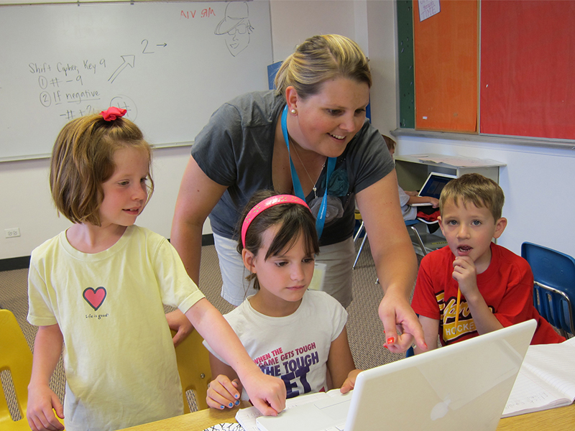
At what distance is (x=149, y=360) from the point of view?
3.36 feet

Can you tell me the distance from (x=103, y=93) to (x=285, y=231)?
3552 millimetres

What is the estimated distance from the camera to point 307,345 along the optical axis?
109 centimetres

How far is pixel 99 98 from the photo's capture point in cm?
402

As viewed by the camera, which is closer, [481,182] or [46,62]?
[481,182]

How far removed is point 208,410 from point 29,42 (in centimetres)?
401

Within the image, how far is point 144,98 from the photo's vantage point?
162 inches

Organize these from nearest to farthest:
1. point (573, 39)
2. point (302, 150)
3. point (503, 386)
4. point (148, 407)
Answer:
1. point (503, 386)
2. point (148, 407)
3. point (302, 150)
4. point (573, 39)

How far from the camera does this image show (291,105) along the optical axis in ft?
3.95

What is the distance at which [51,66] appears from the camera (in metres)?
3.87

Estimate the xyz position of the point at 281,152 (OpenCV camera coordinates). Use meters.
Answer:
(-0.02, -0.18, 1.33)

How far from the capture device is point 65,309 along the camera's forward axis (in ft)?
3.26

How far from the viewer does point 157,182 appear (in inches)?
171

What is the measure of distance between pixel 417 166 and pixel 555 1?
1729 mm

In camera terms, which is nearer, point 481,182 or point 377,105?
point 481,182

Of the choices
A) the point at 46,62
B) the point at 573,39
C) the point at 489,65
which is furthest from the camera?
the point at 46,62

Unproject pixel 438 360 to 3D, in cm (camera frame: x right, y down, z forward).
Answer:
(17, 16, 52)

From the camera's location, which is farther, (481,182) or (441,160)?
(441,160)

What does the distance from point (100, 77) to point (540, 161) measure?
3498 mm

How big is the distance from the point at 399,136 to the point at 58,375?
3.51m

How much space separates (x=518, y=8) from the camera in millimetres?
2860

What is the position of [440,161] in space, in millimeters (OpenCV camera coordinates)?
(1089, -382, 3315)

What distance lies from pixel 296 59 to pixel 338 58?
0.16 metres
